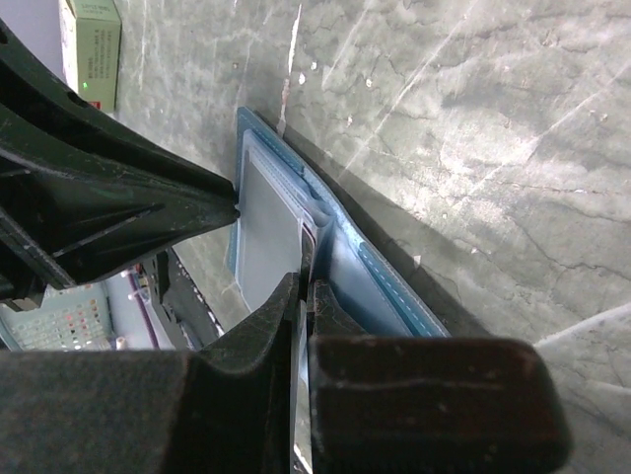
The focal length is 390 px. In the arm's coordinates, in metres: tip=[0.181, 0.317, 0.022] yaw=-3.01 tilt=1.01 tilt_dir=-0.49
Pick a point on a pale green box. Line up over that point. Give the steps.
Pale green box: at (91, 22)
Going straight down, the gripper lands at: (339, 269)
Gap right in the picture ≈ -0.267 m
Gap up in the picture ≈ 0.116 m
Picture right, in the arm's axes = (cos(yaw), sin(yaw)) = (cos(-3.01), sin(-3.01)) = (-0.991, -0.131)
Picture up, in the arm's axes = (-sin(yaw), cos(yaw)) = (0.131, -0.991)
Move = gap right × picture right + gap up × picture up = -0.267 × (-0.991, -0.131) + 0.116 × (0.131, -0.991) = (0.280, -0.080) m
Goal = tip + move = (0.181, 0.317) + (0.280, -0.080) = (0.461, 0.237) m
Length of the move = √(0.280² + (-0.080)²) = 0.291 m
Lined up before moving (within 0.02 m)? 0.291 ≥ 0.02, so no
